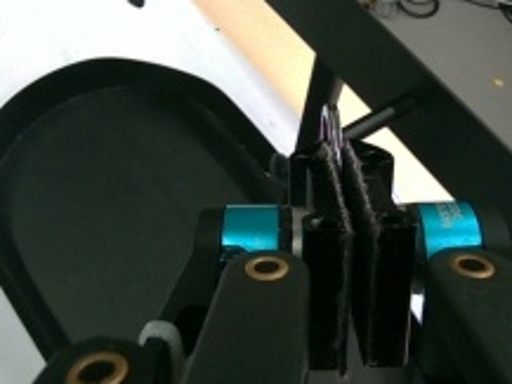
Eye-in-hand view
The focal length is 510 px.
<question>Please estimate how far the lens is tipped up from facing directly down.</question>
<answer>Roughly 26 deg.</answer>
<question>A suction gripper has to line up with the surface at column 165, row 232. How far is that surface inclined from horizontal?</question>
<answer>Roughly 0 deg.</answer>
